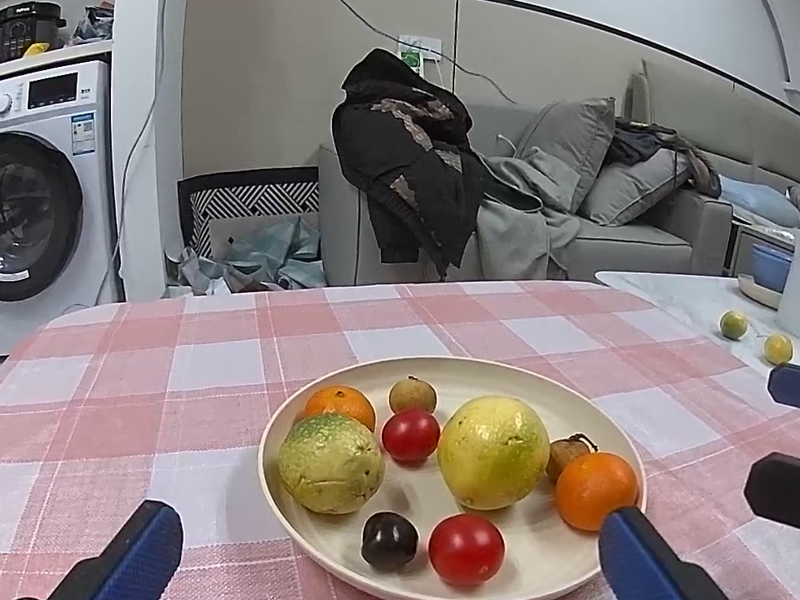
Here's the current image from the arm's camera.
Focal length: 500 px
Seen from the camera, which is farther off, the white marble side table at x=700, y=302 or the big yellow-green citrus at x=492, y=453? white marble side table
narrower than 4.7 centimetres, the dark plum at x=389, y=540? Yes.
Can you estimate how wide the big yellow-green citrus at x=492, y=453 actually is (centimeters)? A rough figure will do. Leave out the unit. 5
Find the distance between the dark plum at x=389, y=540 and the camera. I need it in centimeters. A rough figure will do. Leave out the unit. 20
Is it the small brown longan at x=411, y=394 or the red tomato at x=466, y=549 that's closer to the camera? red tomato
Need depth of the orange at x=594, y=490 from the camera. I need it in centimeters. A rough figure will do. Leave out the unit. 21
